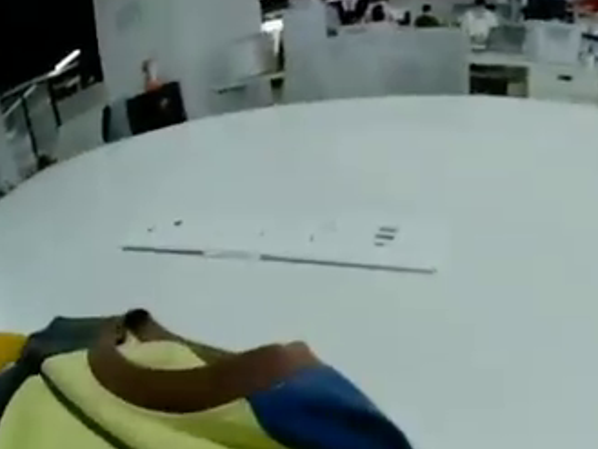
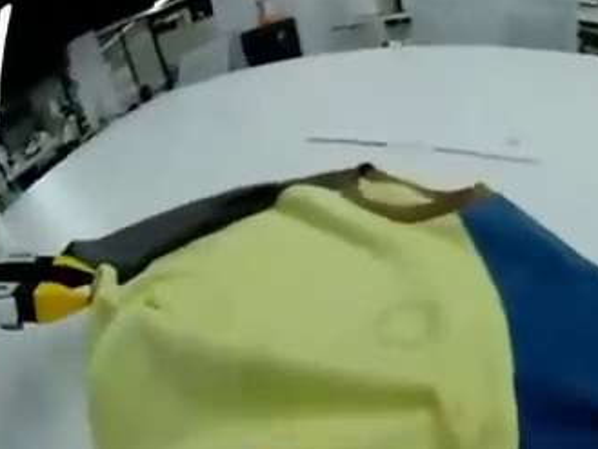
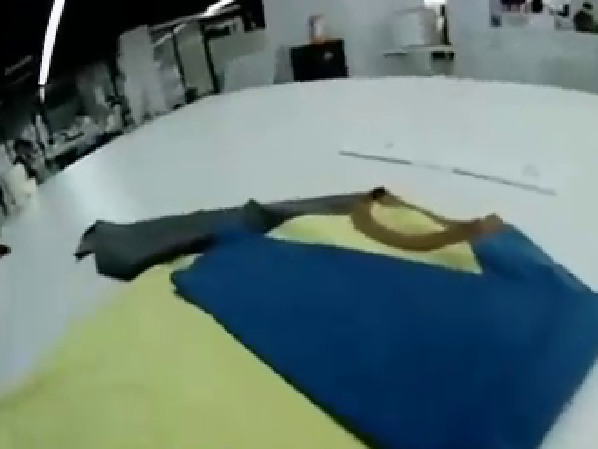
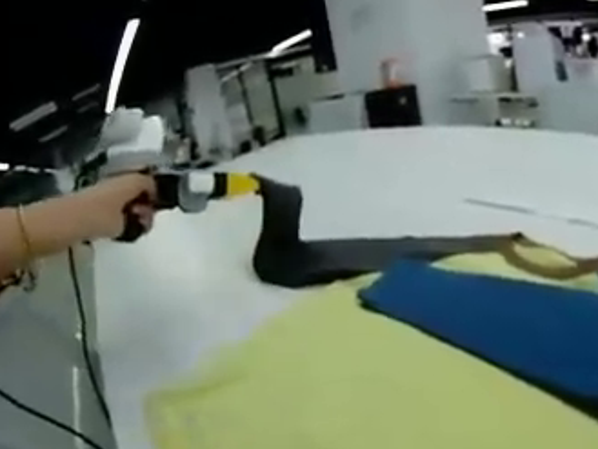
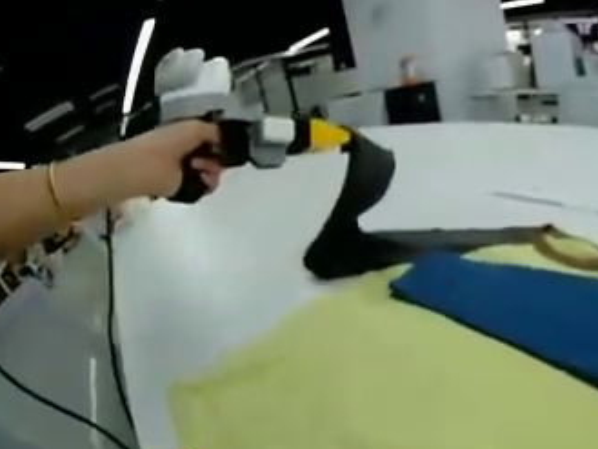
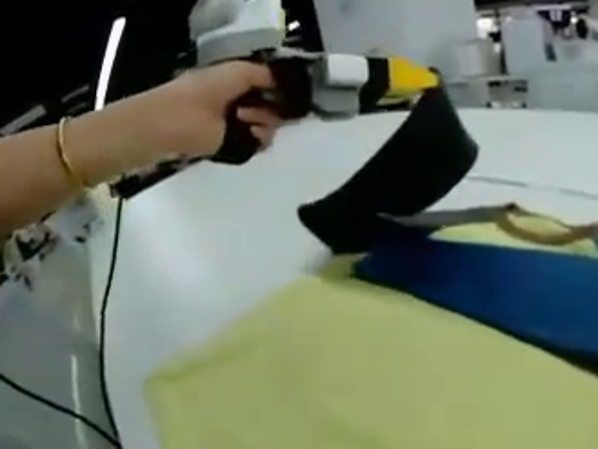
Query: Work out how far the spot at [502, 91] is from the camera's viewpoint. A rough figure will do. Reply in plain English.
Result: Looks like 2.54 m.
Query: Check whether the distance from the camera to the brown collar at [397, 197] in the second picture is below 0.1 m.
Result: no
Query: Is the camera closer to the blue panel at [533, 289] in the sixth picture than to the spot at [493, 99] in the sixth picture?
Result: yes
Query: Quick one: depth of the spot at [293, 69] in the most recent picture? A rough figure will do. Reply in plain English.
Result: About 0.25 m from the camera.
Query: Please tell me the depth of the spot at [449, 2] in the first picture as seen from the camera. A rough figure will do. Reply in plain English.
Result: 5.12 m from the camera.
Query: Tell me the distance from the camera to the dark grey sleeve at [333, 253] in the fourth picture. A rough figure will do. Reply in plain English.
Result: It's about 0.50 m away.
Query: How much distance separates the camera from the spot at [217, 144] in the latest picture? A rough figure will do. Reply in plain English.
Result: 0.26 m from the camera.
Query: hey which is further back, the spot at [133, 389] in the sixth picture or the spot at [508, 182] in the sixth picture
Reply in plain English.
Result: That's the spot at [508, 182] in the sixth picture.
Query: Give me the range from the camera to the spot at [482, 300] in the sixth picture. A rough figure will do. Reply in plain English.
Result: About 0.27 m.
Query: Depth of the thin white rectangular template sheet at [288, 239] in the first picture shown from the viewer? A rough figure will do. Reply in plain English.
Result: It's roughly 0.28 m from the lens.
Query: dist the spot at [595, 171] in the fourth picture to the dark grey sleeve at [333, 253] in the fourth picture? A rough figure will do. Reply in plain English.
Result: Close to 0.49 m.
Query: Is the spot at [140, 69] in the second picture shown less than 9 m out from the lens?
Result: yes
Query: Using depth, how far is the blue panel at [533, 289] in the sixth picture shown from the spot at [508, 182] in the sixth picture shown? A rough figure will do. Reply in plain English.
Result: Just about 0.28 m.
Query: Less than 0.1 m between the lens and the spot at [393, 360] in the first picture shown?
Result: no
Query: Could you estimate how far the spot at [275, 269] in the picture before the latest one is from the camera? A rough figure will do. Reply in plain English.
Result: 0.53 m, roughly.
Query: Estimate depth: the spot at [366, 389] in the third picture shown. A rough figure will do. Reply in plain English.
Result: 0.17 m.
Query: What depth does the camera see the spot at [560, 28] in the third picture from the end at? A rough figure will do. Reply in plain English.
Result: Maybe 3.80 m.
